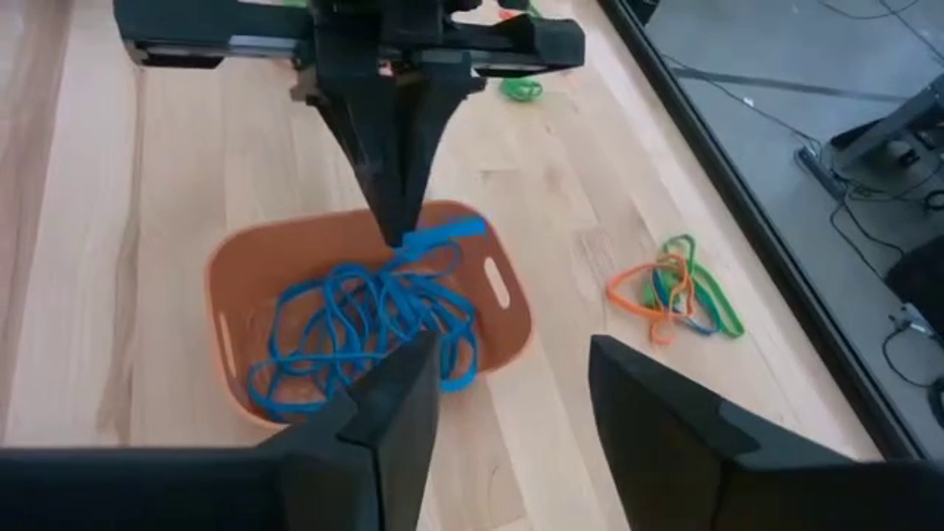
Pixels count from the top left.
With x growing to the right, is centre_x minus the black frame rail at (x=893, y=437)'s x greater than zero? No.
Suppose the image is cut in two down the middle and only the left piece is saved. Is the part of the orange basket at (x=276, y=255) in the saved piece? Yes.
